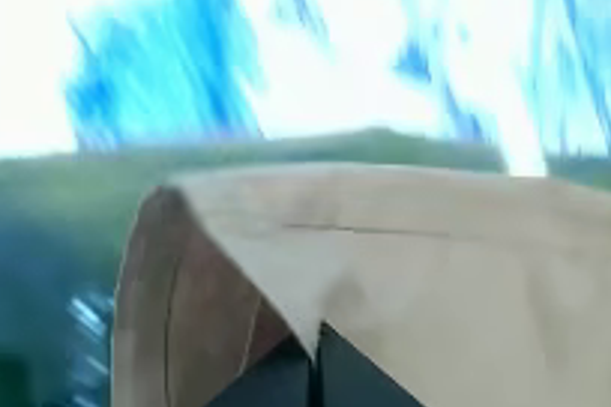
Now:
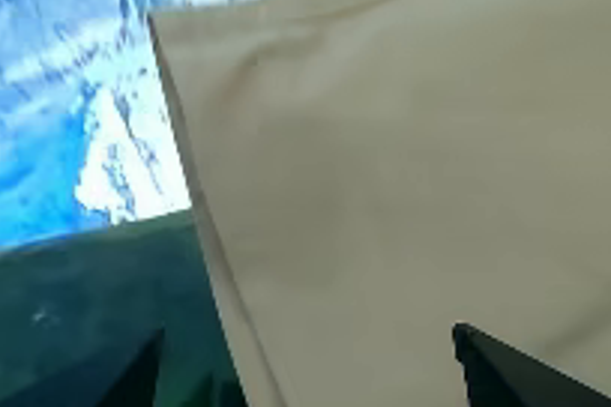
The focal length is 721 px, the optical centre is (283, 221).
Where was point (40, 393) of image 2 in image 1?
on the gripper
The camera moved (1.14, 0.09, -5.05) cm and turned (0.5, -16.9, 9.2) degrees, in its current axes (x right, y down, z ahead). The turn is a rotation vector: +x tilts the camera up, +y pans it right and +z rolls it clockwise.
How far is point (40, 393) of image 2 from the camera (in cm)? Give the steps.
In image 1: it moves with the camera, so can't triangulate
Estimated depth: about 11.4 cm
